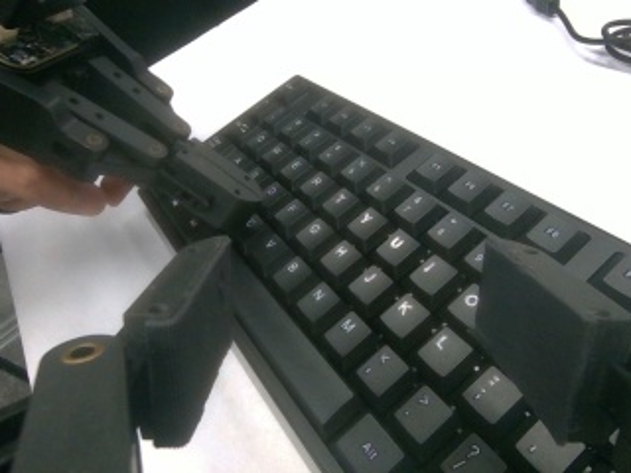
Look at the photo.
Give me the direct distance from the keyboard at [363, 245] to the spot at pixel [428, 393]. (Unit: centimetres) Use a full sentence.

distance from the keyboard at [363, 245] to the spot at pixel [428, 393] is roughly 7 cm

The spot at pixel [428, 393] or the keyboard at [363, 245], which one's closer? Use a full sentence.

Between the keyboard at [363, 245] and the spot at pixel [428, 393], the one closer to the camera is the spot at pixel [428, 393].

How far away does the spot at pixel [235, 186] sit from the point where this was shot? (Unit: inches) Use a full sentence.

The distance from the camera to the spot at pixel [235, 186] is 7 in.

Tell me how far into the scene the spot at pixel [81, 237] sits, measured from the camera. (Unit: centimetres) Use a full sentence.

The distance between the lens and the spot at pixel [81, 237] is 27 cm.

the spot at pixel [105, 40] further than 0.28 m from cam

No

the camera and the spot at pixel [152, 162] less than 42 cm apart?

Yes

